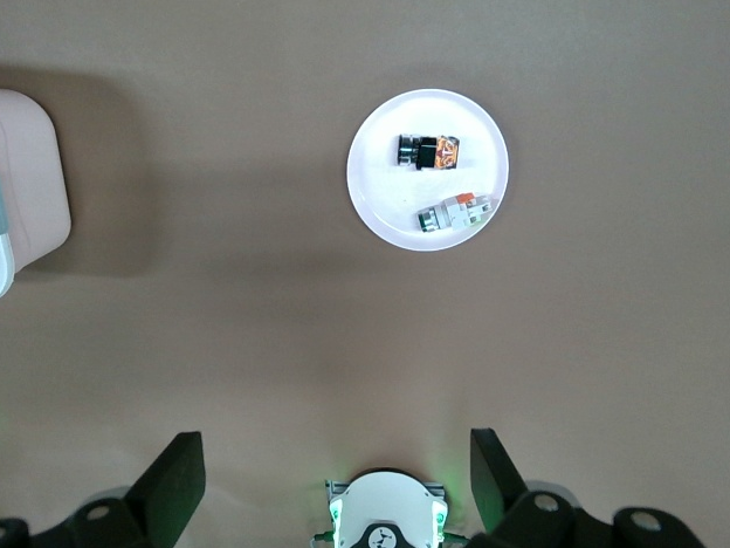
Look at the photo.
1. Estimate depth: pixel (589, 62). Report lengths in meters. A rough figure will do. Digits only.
0.48
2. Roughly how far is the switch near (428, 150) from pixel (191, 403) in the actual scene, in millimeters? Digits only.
512
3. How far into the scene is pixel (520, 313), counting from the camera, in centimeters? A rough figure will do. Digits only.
59
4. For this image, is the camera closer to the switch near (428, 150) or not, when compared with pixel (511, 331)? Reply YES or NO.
YES.
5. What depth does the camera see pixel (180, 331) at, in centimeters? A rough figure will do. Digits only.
65
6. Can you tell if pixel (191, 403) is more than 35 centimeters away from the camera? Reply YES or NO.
YES.
